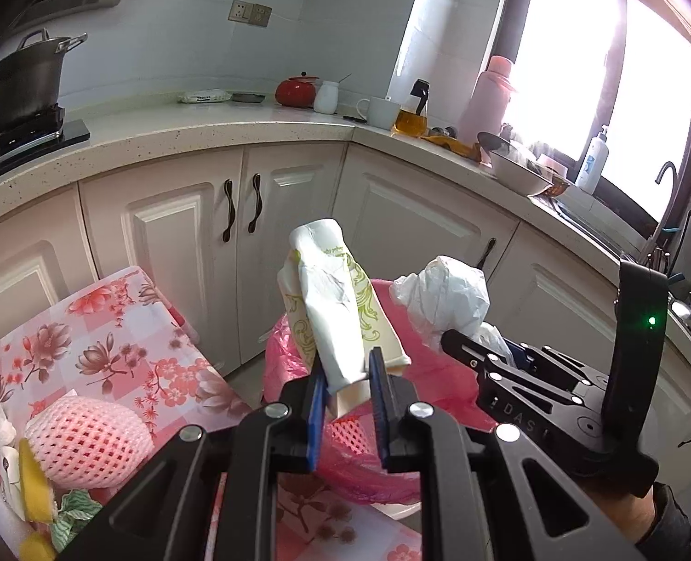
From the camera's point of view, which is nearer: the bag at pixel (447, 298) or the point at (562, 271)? bag at pixel (447, 298)
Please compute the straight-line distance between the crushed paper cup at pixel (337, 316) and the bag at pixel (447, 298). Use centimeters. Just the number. 10.6
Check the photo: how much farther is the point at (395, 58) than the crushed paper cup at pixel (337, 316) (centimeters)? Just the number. 55.3
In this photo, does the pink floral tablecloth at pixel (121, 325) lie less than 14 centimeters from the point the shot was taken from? No.
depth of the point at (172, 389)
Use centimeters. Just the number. 23.7
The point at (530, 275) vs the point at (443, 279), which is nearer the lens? point at (443, 279)
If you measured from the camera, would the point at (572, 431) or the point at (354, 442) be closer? point at (572, 431)
